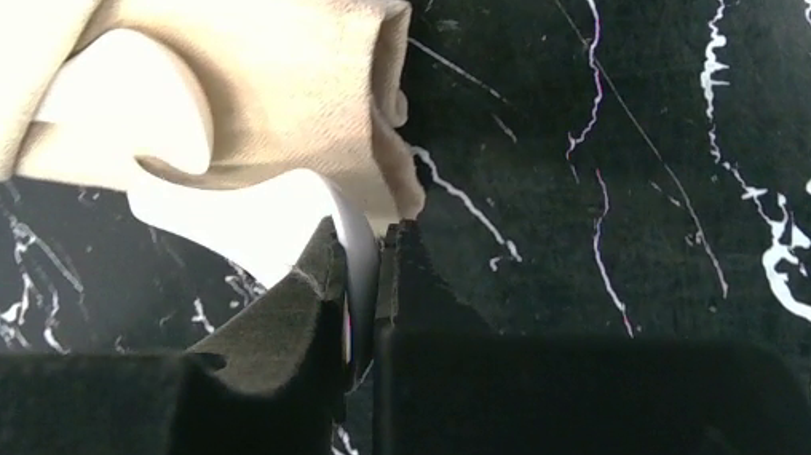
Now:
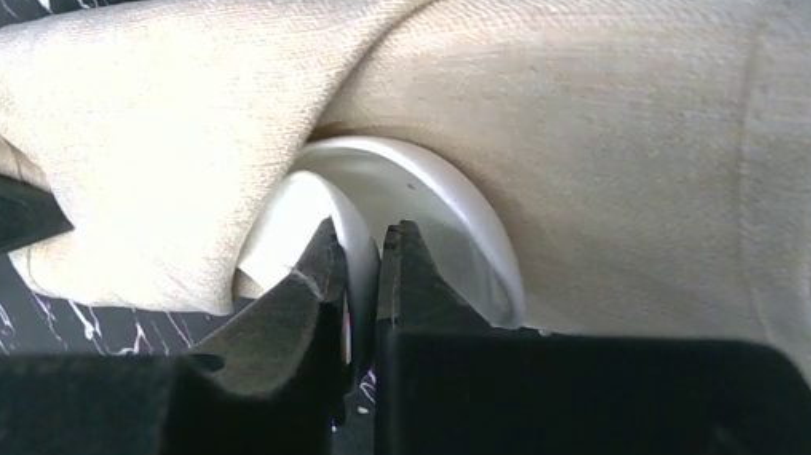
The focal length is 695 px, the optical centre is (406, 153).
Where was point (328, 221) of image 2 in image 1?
moved
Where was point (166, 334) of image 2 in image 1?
[52, 278]
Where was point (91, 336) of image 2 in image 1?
out of view
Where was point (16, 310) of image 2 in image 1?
out of view
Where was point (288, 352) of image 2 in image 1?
on the gripper
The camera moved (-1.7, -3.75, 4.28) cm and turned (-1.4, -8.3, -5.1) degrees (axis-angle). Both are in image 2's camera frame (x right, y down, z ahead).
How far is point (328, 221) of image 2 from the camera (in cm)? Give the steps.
Match in image 1: it moved, so can't triangulate
Depth ~ 13.9 cm
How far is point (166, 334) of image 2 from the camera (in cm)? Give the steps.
Match in image 1: (52, 278)
Lens distortion: small
Corrected for the turn = (52, 278) rotated by (1.4, 8.3, 5.1) degrees = (164, 228)
Parallax in y = 228 - 334 = -106 px
Pixels from centre = 228 - 153 = 75 px
Depth = (focal length * move down - pixels from centre * move ahead) / parallax = (695 * (-3.75) - 75 * 4.28) / (-106) = (-2606.25 - 321) / (-106) = -2927.25 / (-106) = 27.6 cm
